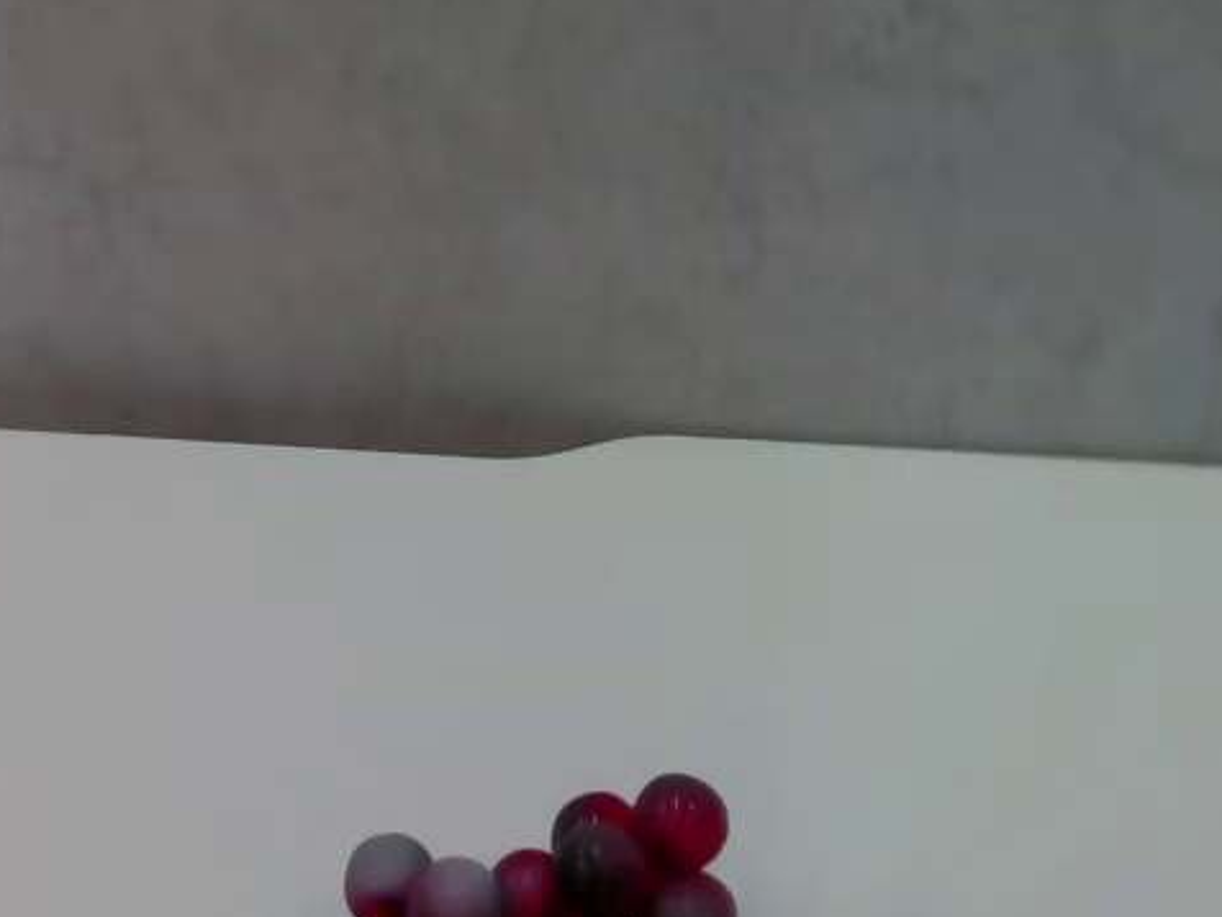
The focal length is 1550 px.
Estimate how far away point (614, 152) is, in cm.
49.5
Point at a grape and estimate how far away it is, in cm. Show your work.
Pixel: (681, 810)
Opposite edges: (649, 852), (713, 789)
Size in the image = sqrt((713 - 649)^2 + (852 - 789)^2) = 90 px
True size ≈ 1.8 cm
Distance from the camera = focal length * true size / size in the image = 1550 * 1.8 / 90 = 31.0 cm
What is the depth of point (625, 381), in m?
0.539
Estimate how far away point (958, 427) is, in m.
0.518
